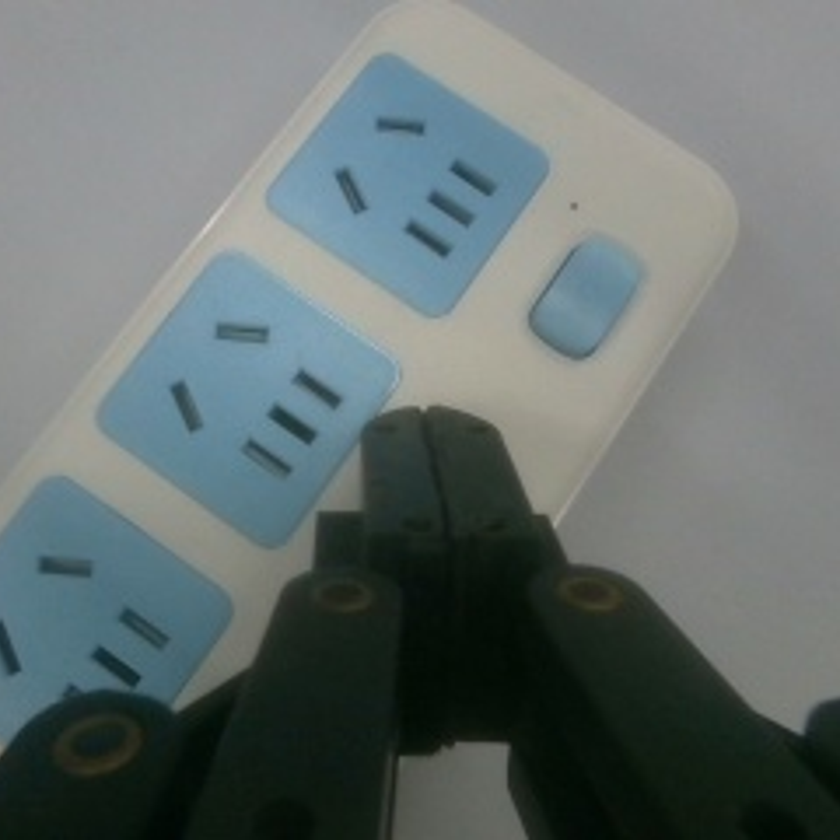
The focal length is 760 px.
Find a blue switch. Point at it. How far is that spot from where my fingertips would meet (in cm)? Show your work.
Where the fingertips would meet: at (415, 464), depth ≈ 11.2 cm
Blue switch: at (596, 281), depth ≈ 11.0 cm
Forward = object depth - fingertip depth = 11.0 - 11.2 = -0.2 cm
Right of the fingertips ≈ 2.6 cm
Down from the fingertips ≈ -2.6 cm
Distance = sqrt(forward^2 + right^2 + down^2) = sqrt((-0.2)^2 + 2.6^2 + (-2.6)^2) = 3.7 cm
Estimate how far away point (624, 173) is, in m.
0.114
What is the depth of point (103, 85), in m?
0.152
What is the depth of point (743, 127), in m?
0.157
